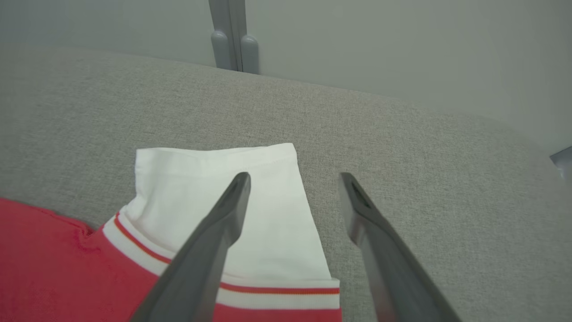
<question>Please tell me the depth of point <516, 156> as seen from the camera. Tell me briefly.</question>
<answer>I'd say 9.9 inches.</answer>
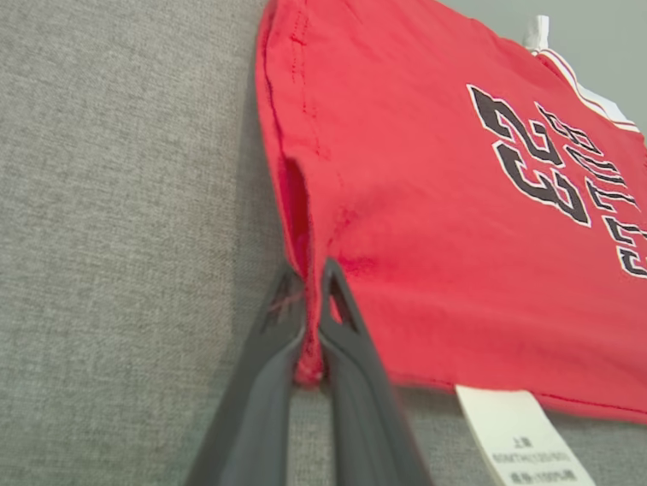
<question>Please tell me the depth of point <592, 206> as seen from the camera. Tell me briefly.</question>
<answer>I'd say 11.0 inches.</answer>
